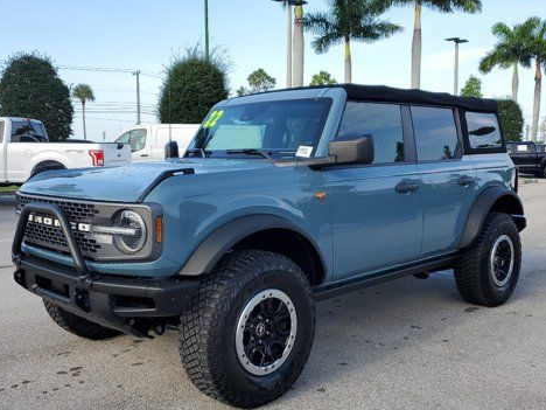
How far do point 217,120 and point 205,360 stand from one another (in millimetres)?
2290

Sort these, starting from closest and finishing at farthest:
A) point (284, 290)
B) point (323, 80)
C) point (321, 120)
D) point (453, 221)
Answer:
point (284, 290) < point (321, 120) < point (453, 221) < point (323, 80)

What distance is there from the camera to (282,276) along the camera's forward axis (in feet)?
11.0

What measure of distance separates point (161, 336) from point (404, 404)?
1949 millimetres

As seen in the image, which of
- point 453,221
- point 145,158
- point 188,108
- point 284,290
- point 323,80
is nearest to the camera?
point 284,290

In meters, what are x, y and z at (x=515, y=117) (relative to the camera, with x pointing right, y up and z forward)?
(18.33, 6.63, 44.87)

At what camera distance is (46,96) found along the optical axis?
74.4ft

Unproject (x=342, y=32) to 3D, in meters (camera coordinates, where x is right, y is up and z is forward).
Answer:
(4.52, 11.24, 38.55)

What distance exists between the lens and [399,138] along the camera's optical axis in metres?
4.55

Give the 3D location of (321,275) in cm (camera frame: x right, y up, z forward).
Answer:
(31, -45, 382)

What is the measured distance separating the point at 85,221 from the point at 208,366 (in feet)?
3.37

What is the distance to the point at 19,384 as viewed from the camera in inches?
143

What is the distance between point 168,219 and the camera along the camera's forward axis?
9.90 feet

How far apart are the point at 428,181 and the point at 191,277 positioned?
7.45 ft

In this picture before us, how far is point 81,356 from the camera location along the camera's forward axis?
4079mm

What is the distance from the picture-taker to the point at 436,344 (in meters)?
4.40

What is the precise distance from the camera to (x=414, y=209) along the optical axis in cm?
447

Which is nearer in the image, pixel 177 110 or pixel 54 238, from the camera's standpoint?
pixel 54 238

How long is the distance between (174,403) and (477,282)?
9.77 feet

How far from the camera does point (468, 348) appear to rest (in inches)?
169

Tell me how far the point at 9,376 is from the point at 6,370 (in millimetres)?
120

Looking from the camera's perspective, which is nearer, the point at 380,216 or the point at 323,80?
the point at 380,216
